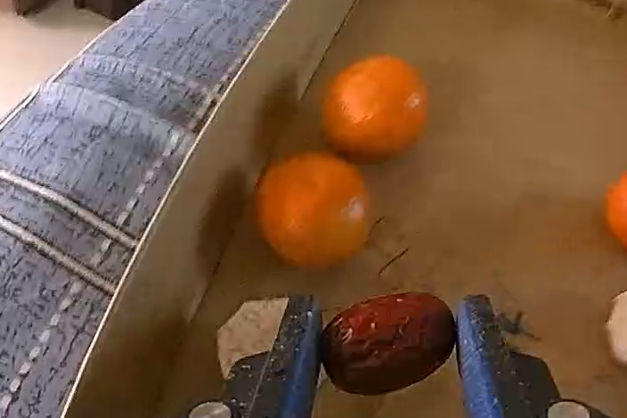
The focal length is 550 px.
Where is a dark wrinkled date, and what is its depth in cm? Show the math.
Pixel: (384, 341)
Edge pixels: (379, 296), (397, 390)
Size in the image = sqrt((397 - 379)^2 + (390 - 296)^2) = 96 px
Actual size ≈ 2.1 cm
Depth = focal length * actual size / size in the image = 550 * 2.1 / 96 = 12.0 cm
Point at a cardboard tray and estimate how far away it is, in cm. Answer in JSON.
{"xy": [567, 68], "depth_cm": 24.2}
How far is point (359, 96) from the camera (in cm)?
16.7
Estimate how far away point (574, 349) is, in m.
0.15
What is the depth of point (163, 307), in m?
0.12
